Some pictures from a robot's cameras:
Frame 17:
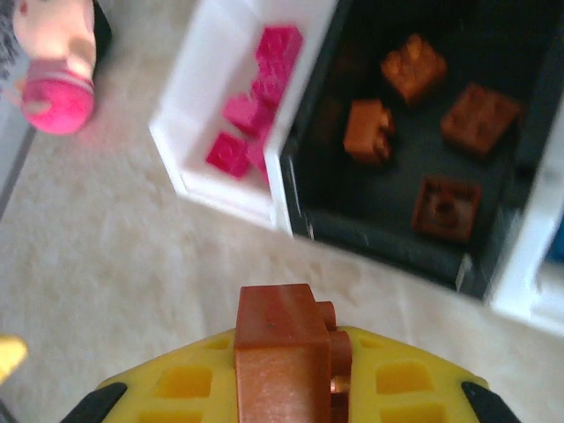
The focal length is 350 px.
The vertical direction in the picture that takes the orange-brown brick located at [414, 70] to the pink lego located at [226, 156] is down.
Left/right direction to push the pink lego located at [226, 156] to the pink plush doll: left.
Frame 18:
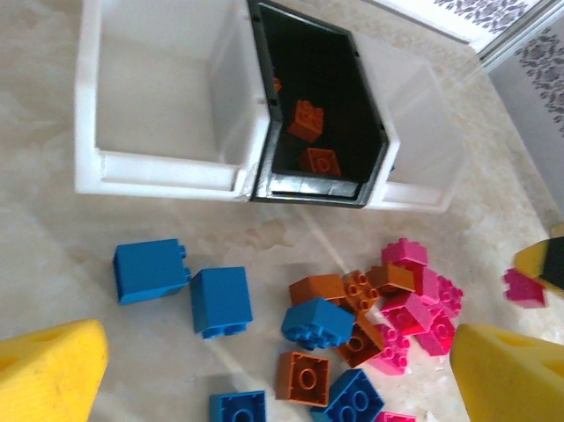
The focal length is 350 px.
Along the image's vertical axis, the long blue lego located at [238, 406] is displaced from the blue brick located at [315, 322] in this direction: down.
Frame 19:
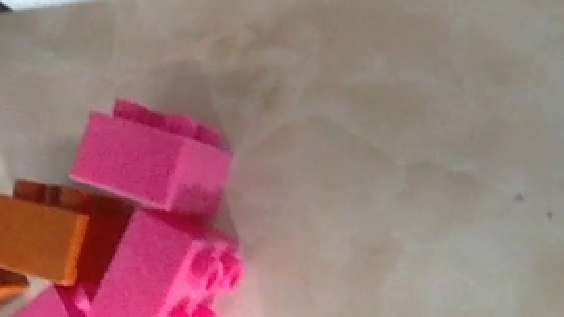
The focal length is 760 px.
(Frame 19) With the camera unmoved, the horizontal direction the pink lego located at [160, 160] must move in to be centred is right.
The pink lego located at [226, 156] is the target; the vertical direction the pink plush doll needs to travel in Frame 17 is down.
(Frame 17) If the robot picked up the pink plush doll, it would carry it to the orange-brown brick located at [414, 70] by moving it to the right in the frame.
